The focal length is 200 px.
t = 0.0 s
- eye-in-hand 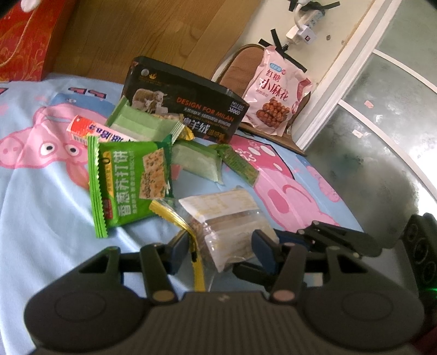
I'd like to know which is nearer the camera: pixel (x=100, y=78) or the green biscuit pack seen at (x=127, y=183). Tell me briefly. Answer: The green biscuit pack seen at (x=127, y=183).
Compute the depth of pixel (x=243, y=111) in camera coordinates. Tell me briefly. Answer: Maybe 31.7 cm.
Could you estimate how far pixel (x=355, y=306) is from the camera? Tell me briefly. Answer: Roughly 4.5 cm from the viewpoint.
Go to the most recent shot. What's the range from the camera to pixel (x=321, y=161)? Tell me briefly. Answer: Approximately 67.7 cm.
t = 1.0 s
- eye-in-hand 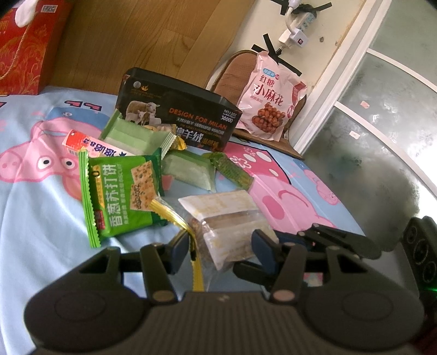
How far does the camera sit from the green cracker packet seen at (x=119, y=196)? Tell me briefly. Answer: It's about 13.8 cm away.
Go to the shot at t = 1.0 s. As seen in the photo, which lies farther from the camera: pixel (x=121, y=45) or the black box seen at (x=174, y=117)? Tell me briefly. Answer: Pixel (x=121, y=45) is more distant.
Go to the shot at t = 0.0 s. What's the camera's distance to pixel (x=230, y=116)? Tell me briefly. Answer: The camera is 31.7 cm from pixel (x=230, y=116).
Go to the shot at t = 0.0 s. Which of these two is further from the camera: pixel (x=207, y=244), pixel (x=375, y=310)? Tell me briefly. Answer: Pixel (x=207, y=244) sits farther back.
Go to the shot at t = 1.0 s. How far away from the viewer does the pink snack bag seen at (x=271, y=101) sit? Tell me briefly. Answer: That's 50.5 cm.
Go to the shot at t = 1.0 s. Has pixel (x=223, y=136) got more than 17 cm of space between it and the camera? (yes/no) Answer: yes
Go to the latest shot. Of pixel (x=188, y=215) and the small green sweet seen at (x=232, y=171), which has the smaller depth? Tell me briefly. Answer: The nearer one is pixel (x=188, y=215).
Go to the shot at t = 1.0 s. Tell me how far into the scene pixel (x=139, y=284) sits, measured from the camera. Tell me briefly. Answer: Looks like 12.5 cm.
